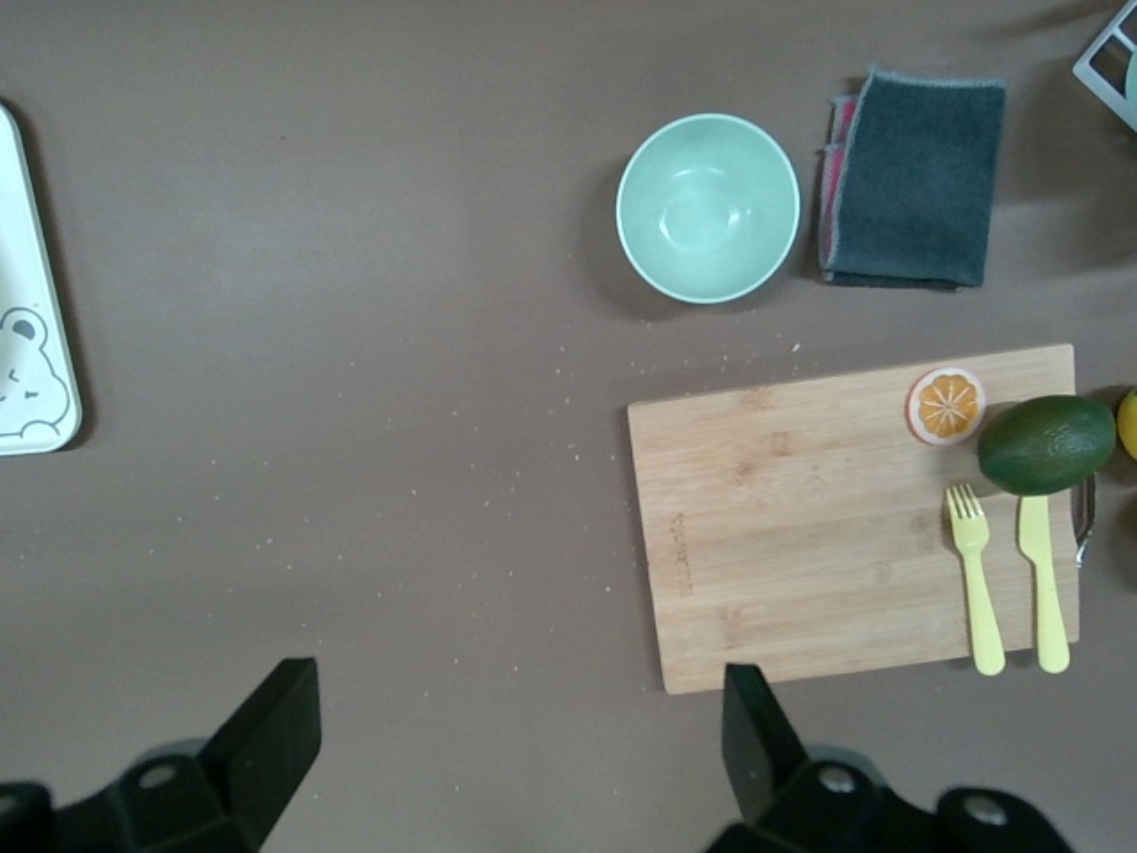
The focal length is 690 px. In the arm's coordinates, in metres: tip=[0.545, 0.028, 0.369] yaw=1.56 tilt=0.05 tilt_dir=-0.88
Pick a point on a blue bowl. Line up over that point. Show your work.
Blue bowl: pixel (707, 203)
Spot straight below the gripper: (571, 436)
Error right in the picture ≈ 0.099 m
Error up in the picture ≈ 0.169 m
Picture right, in the arm's axes = (cos(yaw), sin(yaw)) = (cos(1.56), sin(1.56)) = (0.011, 1.000)
Picture up, in the arm's axes = (-sin(yaw), cos(yaw)) = (-1.000, 0.011)
Move = error right · picture right + error up · picture up = 0.099 · (0.011, 1.000) + 0.169 · (-1.000, 0.011) = (-0.168, 0.101) m
Goal = tip + move = (0.545, 0.028) + (-0.168, 0.101) = (0.377, 0.129) m
Distance to move = √((-0.168)² + 0.101²) = 0.196 m
Lined up before moving (within 0.02 m)? 0.196 ≥ 0.02, so no
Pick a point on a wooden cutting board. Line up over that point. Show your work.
Wooden cutting board: pixel (803, 560)
Spot straight below the gripper: (571, 436)
Error right in the picture ≈ 0.178 m
Error up in the picture ≈ -0.097 m
Picture right, in the arm's axes = (cos(yaw), sin(yaw)) = (cos(1.56), sin(1.56)) = (0.011, 1.000)
Picture up, in the arm's axes = (-sin(yaw), cos(yaw)) = (-1.000, 0.011)
Move = error right · picture right + error up · picture up = 0.178 · (0.011, 1.000) + (-0.097) · (-1.000, 0.011) = (0.099, 0.177) m
Goal = tip + move = (0.545, 0.028) + (0.099, 0.177) = (0.644, 0.205) m
Distance to move = √(0.099² + 0.177²) = 0.203 m
Lined up before moving (within 0.02 m)? 0.203 ≥ 0.02, so no
